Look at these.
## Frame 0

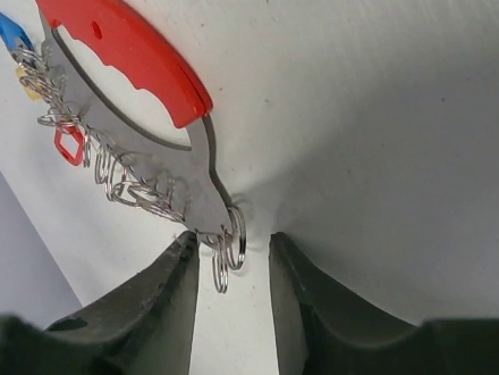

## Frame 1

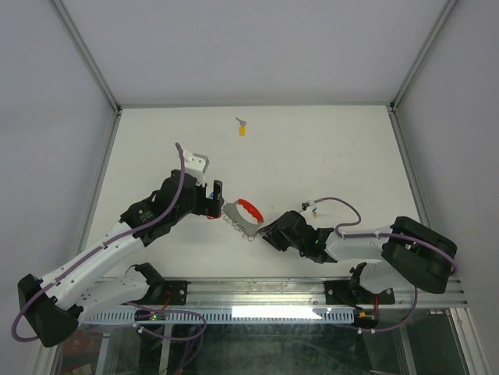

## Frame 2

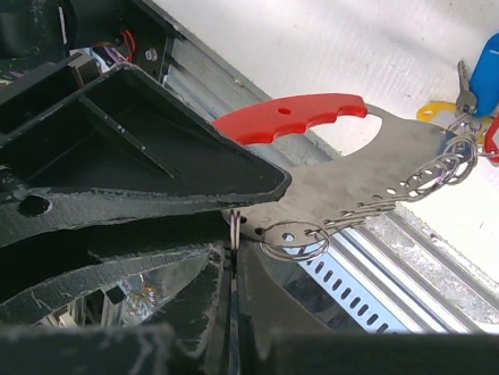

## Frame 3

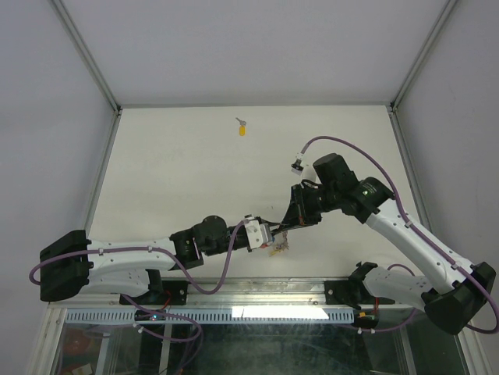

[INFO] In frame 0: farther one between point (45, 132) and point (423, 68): Point (45, 132).
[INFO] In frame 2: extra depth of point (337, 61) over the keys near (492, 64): 80 millimetres.
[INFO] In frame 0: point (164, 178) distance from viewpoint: 192 millimetres.
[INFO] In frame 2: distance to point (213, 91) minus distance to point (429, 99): 144 millimetres.
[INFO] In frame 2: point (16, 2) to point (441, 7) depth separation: 120 millimetres.
